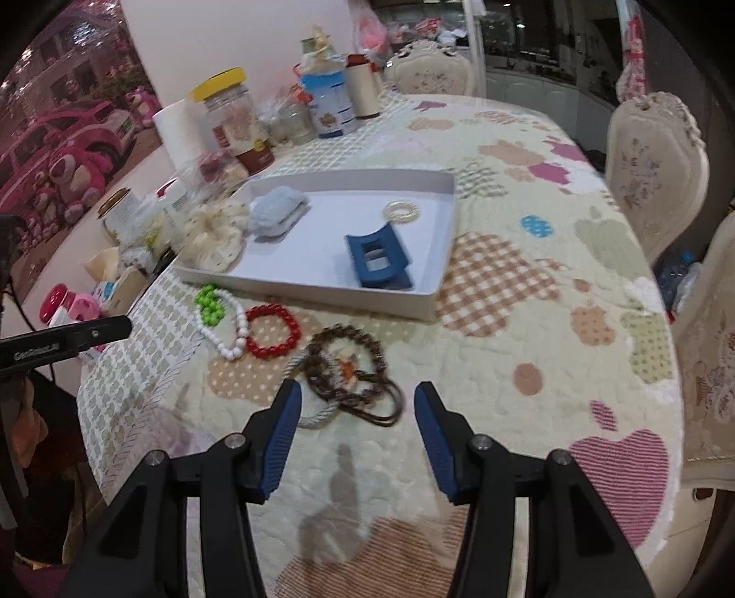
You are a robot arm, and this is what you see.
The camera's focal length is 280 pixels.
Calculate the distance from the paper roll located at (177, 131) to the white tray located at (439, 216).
about 0.543 meters
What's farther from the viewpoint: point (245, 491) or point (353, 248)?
point (353, 248)
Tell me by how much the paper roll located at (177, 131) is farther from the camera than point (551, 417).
about 0.247 meters
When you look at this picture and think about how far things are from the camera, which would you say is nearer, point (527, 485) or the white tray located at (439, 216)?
point (527, 485)
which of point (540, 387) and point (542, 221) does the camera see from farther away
point (542, 221)
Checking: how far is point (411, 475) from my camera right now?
about 0.160 meters
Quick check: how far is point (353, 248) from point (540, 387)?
about 0.200 meters
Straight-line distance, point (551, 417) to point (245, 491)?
about 0.198 meters
